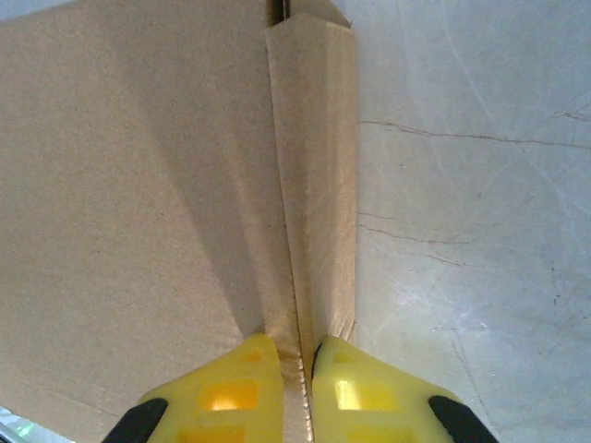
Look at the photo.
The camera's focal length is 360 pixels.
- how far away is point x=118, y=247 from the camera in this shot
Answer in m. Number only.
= 0.103
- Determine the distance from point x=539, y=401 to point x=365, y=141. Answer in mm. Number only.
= 97
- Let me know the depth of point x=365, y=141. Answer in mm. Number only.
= 101
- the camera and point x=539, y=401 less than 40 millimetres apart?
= no
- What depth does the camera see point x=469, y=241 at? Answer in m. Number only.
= 0.100
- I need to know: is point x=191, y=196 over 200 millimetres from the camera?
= no
